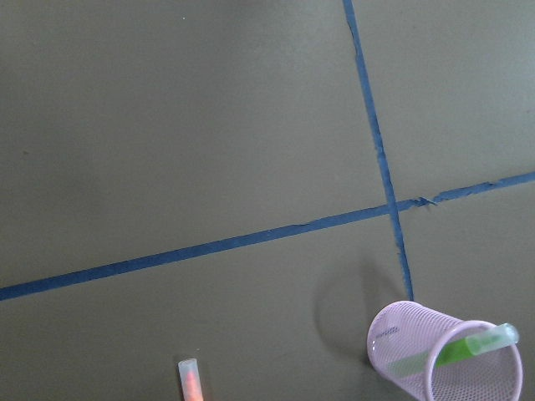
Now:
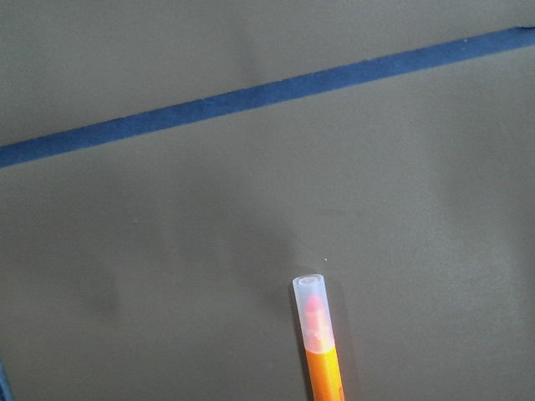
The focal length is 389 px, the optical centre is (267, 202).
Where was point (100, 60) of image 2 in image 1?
[70, 240]
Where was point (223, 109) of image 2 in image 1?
[140, 266]
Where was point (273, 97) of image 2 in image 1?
[169, 259]
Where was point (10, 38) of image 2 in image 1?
[14, 228]
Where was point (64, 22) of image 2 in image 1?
[50, 220]
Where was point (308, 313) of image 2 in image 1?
[187, 382]
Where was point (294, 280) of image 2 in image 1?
[179, 363]
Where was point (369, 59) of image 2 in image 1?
[220, 240]
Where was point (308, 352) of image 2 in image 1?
out of view
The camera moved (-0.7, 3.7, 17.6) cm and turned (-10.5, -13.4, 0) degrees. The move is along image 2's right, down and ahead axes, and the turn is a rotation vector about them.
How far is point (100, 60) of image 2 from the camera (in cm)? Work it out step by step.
Match in image 1: (70, 240)
Lens distortion: small
Without the rotation = (70, 240) rotated by (10.5, 13.4, 0) degrees = (174, 168)
Disparity in y = 168 - 60 = 108 px
Pixels from centre = 168 - 202 = -34 px
Depth = (focal length * move down - pixels from centre * move ahead) / disparity = (389 * 3.7 - (-34) * 17.6) / 108 = (1439.3 - (-598.4)) / 108 = 2037.7 / 108 = 18.9 cm
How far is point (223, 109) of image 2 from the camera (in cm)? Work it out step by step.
Match in image 1: (140, 266)
Lens distortion: small
Without the rotation = (140, 266) rotated by (10.5, 13.4, 0) degrees = (236, 193)
Disparity in y = 193 - 109 = 84 px
Pixels from centre = 193 - 202 = -9 px
Depth = (focal length * move down - pixels from centre * move ahead) / disparity = (389 * 3.7 - (-9) * 17.6) / 84 = (1439.3 - (-158.4)) / 84 = 1597.7 / 84 = 19.0 cm
